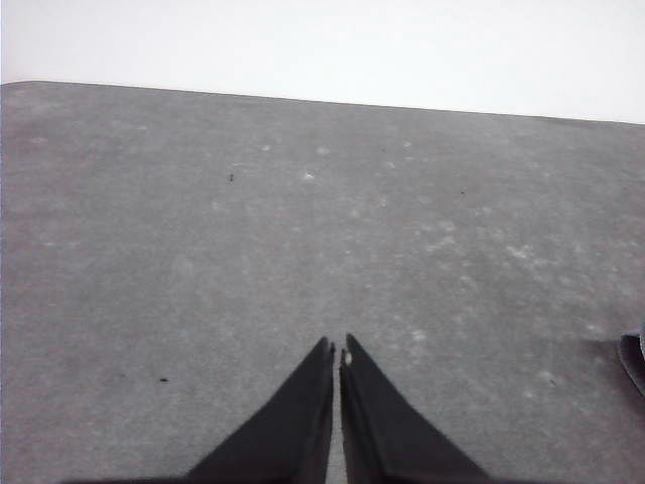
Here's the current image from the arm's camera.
From the camera's point of view, is pixel (21, 121) or pixel (435, 17) farther away?
Pixel (435, 17).
From the camera's point of view, is pixel (558, 213) or pixel (265, 466) farther away?
Pixel (558, 213).
From the camera's point of view, is pixel (104, 315) or pixel (380, 444) farther away?
Pixel (104, 315).
Estimate the distance that separates pixel (384, 187) and pixel (558, 213).
~0.174 m.
